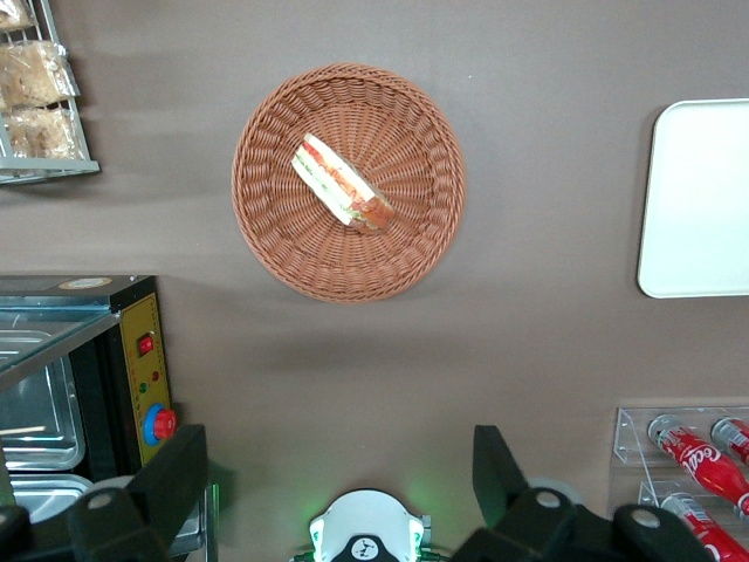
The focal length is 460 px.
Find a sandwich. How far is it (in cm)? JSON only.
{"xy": [342, 183], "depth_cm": 51.8}
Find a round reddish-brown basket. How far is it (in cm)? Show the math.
Position in the image: (399, 129)
Edge pixels: (348, 63), (348, 302)
Size in the image = 302 − 63 = 239 px
Physical size ≈ 29.3 cm
Depth = focal length × physical size / size in the image = 460 × 29.3 / 239 = 56.4 cm
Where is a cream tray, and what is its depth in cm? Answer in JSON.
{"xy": [702, 200], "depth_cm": 61.9}
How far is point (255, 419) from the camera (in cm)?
71.2
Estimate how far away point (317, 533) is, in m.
0.72
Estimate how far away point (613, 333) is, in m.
0.67
